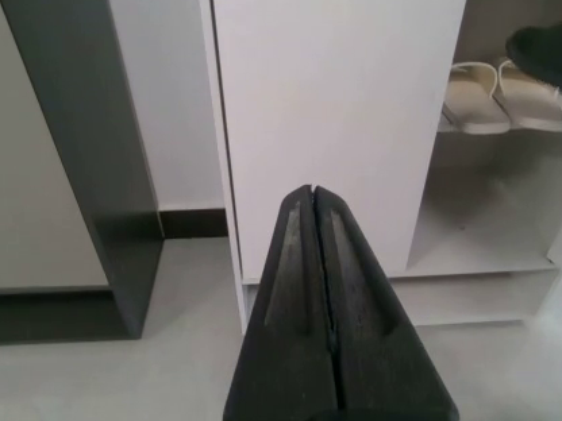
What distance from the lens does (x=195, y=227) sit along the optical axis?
1008 mm

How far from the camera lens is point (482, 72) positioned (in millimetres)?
689

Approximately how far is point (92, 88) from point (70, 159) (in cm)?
14.0

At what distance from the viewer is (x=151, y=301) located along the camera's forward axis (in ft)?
2.895

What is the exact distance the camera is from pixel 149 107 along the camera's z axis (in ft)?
2.770

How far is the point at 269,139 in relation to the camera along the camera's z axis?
1.857 ft

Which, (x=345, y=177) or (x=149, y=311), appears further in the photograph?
(x=149, y=311)

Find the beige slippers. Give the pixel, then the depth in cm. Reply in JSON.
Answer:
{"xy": [511, 96], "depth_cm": 66.9}

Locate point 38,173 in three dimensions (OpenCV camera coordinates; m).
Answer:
(-0.312, -0.048, 0.577)

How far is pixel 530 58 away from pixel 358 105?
0.632 ft

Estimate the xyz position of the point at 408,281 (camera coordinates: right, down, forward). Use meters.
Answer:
(0.236, 0.132, 0.840)

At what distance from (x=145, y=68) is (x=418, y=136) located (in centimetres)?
49.7

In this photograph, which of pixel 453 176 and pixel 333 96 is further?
pixel 453 176

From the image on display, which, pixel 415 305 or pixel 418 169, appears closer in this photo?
pixel 418 169

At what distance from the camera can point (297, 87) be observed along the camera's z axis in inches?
20.70

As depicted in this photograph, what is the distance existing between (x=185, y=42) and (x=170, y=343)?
530mm

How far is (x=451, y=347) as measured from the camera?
79.8 centimetres

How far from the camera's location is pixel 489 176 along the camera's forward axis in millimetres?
893
